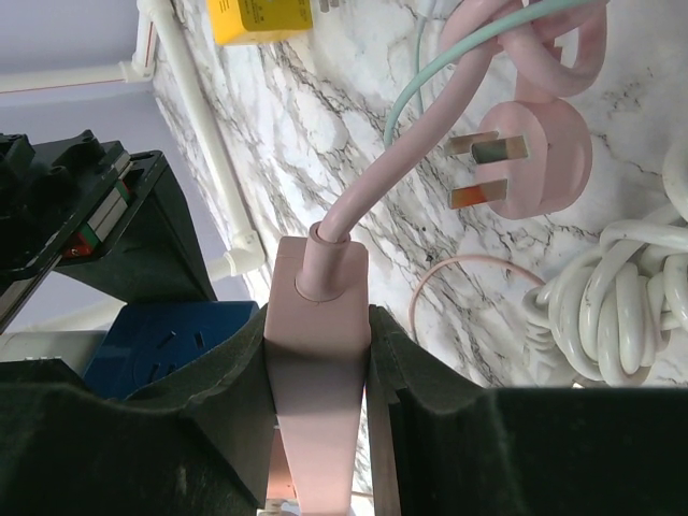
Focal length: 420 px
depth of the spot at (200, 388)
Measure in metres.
~0.078 metres
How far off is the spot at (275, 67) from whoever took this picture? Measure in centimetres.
~39.3 centimetres
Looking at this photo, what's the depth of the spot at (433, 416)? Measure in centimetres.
~4.9 centimetres
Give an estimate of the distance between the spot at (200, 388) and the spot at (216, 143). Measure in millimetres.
~522 millimetres
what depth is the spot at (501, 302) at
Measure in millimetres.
~265 millimetres
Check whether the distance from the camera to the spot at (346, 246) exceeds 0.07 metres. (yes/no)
yes
